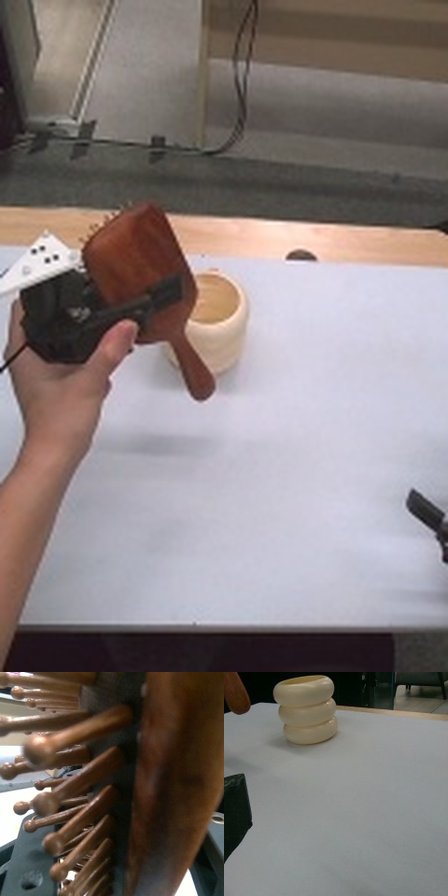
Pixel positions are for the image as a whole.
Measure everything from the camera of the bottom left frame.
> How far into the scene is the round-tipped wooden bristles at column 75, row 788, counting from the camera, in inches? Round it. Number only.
2
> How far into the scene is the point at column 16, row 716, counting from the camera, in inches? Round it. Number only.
55
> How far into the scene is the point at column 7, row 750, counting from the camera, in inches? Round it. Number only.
60
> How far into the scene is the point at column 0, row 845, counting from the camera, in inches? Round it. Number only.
12
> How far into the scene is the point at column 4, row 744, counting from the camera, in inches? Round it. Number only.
56
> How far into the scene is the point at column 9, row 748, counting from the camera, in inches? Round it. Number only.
60
